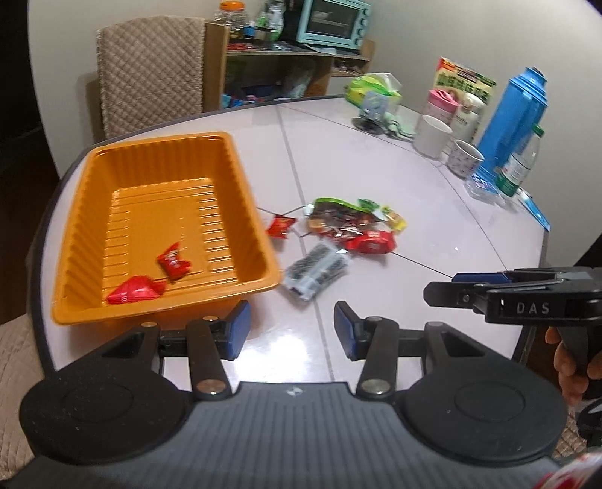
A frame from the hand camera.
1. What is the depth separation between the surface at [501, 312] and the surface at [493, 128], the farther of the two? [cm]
43.7 centimeters
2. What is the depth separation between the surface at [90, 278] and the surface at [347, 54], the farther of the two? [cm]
97.3 centimeters
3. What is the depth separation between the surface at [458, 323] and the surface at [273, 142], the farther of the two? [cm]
20.7 centimeters
